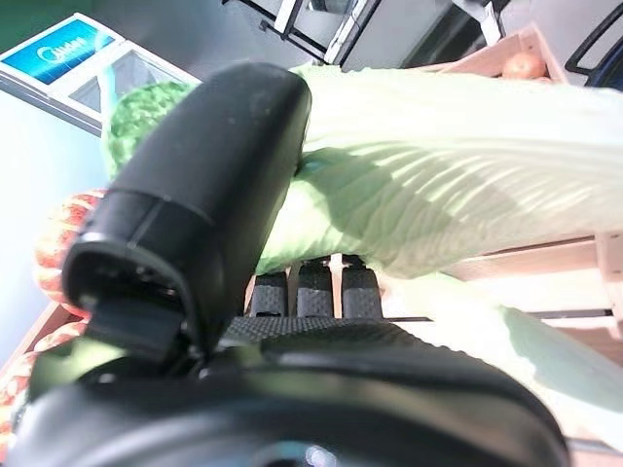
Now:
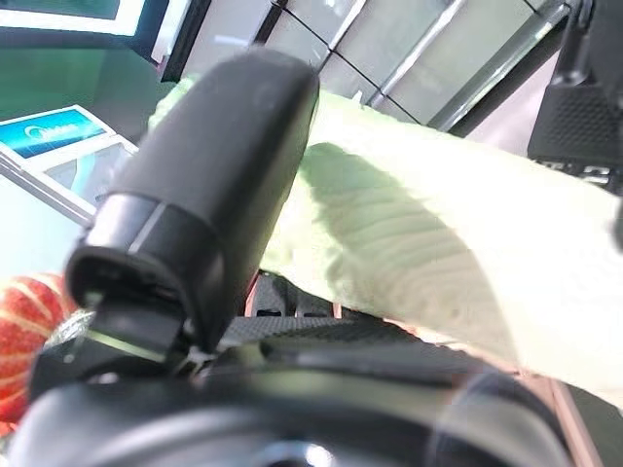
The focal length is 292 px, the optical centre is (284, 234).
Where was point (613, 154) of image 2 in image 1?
out of view
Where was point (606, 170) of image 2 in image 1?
out of view
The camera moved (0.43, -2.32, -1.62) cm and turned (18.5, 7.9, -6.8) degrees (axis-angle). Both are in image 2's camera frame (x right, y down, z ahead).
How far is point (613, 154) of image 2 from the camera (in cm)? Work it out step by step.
Same point in image 1: out of view, so can't triangulate
Depth ~ 14.6 cm
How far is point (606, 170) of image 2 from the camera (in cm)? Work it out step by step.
Same point in image 1: out of view, so can't triangulate
Depth ~ 15.2 cm
